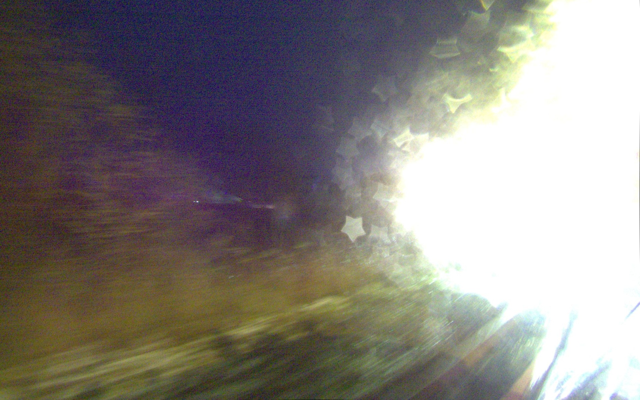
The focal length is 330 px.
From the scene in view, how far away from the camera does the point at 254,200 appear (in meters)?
31.0

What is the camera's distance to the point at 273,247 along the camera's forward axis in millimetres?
28884

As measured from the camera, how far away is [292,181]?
94.2 ft

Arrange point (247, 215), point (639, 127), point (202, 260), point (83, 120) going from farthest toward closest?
point (639, 127) → point (202, 260) → point (247, 215) → point (83, 120)

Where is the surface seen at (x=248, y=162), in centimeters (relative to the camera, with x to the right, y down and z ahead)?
(-1006, -492, 4989)

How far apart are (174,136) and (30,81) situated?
5332 mm

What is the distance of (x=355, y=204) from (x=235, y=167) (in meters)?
31.1

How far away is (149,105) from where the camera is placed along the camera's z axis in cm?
611

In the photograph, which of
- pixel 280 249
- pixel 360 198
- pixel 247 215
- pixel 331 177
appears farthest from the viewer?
pixel 331 177

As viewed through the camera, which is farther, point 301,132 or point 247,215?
point 301,132

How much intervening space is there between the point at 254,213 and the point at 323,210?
34.4 ft

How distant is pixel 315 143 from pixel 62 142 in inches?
2328

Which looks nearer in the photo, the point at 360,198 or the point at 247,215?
the point at 360,198

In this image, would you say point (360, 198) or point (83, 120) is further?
point (360, 198)

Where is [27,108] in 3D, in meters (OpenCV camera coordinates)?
(-4.91, -1.45, 5.64)

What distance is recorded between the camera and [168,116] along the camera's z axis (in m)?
10.6

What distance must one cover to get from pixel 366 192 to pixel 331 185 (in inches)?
705

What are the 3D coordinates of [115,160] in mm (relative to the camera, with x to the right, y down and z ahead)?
(-3204, -547, 5306)

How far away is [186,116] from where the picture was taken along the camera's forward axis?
11.1 m

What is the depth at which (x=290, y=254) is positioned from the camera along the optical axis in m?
26.9

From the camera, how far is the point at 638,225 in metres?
18.1

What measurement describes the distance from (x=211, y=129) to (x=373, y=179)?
55.2ft

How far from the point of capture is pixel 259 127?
4991 cm
